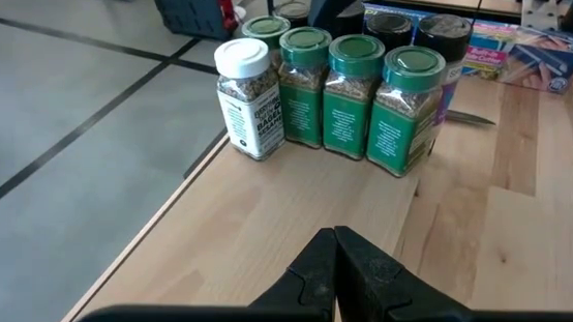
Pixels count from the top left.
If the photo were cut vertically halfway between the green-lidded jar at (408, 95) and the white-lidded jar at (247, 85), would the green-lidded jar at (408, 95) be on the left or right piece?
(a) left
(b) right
b
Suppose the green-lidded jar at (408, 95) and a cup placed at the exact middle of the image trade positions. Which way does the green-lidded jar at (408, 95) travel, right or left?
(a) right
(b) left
b
